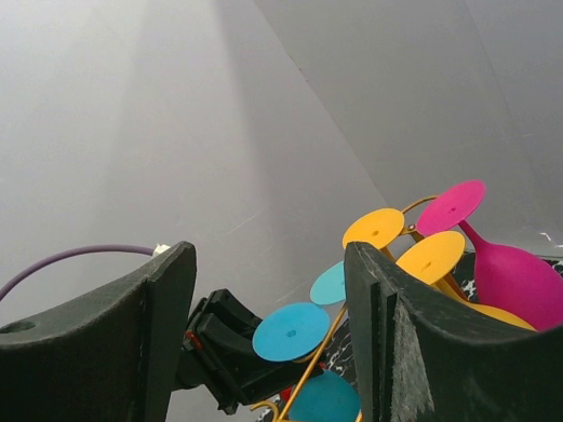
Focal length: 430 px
Input: Check if the point at column 332, row 248 is closer to camera than the point at column 305, row 370. Return a boolean.
Output: false
Input: If I'm looking through this camera, how far away is the point at column 1, row 248?
Output: around 73.4 centimetres
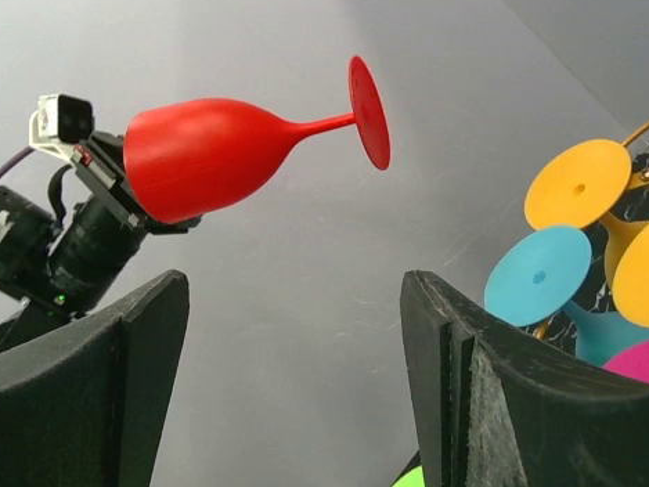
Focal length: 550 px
Input: Check if the point at column 255, row 7 is closer to camera than the point at column 475, row 469. Return a boolean.
Output: false
Input: If I'm looking through this camera, how far away is the point at column 123, row 429?
Output: around 9.8 centimetres
